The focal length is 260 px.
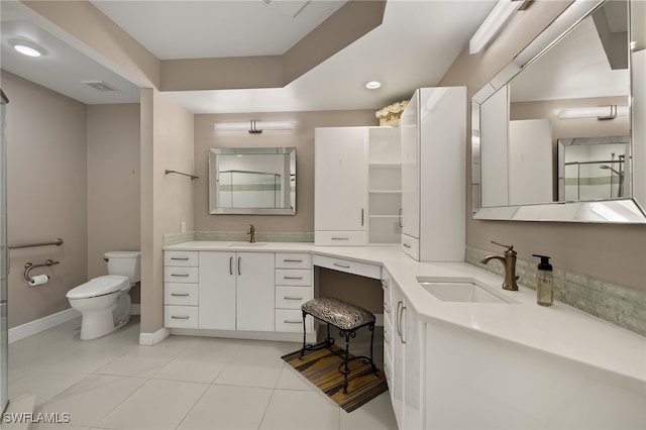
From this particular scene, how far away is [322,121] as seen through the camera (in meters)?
3.08

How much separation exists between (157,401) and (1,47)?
3.02 m

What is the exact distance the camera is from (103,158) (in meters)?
3.24

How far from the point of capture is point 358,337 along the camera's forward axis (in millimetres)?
2684

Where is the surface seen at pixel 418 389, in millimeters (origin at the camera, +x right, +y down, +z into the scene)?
(375, 685, 1031)

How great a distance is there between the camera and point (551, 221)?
115 cm

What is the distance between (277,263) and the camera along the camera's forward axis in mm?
2525

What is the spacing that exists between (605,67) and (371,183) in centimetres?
207

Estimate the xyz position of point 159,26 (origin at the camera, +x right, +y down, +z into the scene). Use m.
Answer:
(-1.32, -1.52, 2.12)

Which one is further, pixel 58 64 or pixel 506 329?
pixel 58 64

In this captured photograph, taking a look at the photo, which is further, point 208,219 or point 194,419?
point 208,219

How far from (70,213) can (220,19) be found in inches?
110

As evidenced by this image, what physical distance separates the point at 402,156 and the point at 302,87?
1.15 m

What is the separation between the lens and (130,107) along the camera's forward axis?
10.6ft

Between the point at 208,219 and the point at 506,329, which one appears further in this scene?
the point at 208,219

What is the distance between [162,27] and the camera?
6.98 ft

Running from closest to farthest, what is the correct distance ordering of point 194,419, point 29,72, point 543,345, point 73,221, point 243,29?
point 543,345, point 194,419, point 243,29, point 29,72, point 73,221

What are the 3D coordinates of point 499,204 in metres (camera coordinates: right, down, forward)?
(1.03, -0.06, 1.53)

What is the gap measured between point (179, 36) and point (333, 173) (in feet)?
5.91

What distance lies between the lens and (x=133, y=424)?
1552 mm

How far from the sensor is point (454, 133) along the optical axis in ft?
6.36

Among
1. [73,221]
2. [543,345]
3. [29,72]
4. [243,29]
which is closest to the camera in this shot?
[543,345]

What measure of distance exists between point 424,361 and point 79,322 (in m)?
3.78
